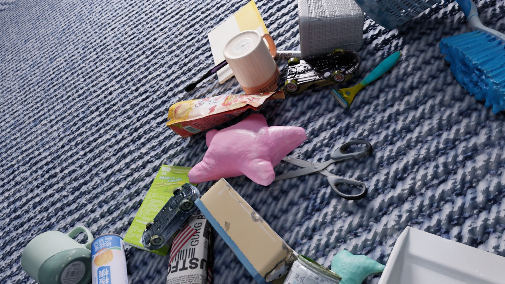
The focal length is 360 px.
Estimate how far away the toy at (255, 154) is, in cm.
60.8
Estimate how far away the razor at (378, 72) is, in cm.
61.4
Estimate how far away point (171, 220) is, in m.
0.55
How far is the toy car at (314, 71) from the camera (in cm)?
66.1
